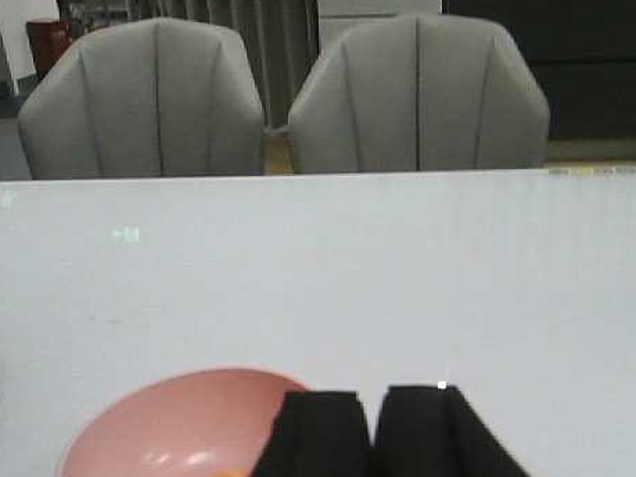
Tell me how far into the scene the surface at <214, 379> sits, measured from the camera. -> 0.404 m.
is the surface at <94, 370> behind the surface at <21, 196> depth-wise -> Nope.
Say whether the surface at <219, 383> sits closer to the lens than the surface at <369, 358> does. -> Yep.
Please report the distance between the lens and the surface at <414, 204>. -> 0.796 m.
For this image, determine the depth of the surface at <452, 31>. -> 1.297 m.
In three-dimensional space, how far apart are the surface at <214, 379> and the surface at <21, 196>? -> 0.622 m.
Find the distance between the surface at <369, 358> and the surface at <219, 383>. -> 0.140 m.
